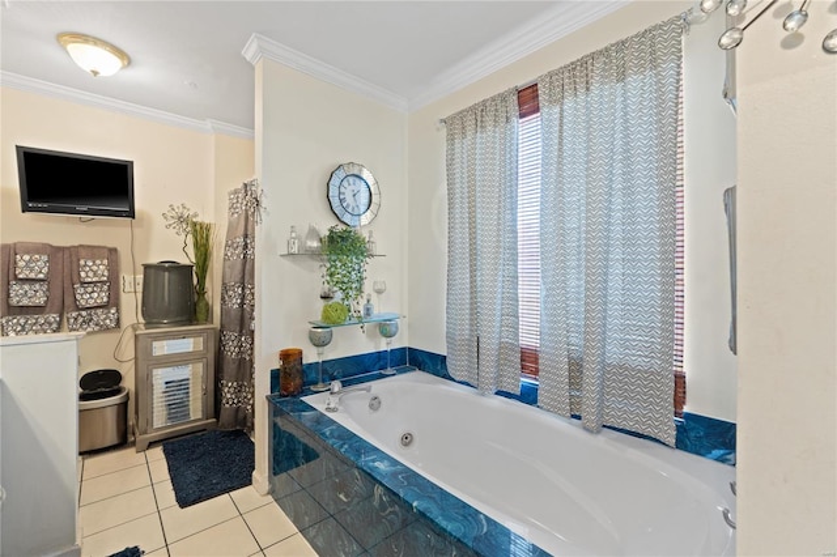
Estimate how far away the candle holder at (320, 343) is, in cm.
227.5
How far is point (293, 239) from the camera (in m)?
2.225
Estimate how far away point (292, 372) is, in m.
2.178
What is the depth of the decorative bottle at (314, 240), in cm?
230.1
